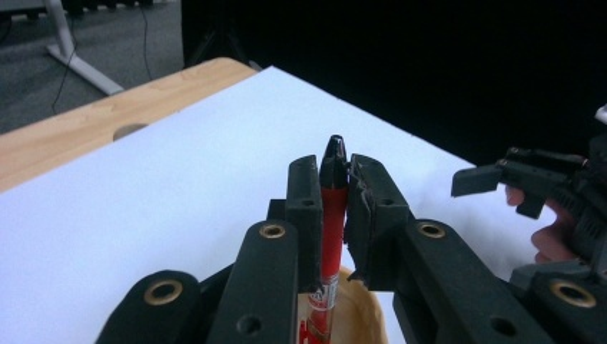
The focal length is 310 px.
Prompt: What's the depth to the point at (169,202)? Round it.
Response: It's about 28 cm away.

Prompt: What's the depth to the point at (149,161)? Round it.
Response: It's about 31 cm away.

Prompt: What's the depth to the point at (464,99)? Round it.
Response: It's about 77 cm away.

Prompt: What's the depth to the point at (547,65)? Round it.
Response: It's about 65 cm away.

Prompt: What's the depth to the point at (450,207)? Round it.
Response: It's about 36 cm away.

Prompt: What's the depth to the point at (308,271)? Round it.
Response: It's about 8 cm away.

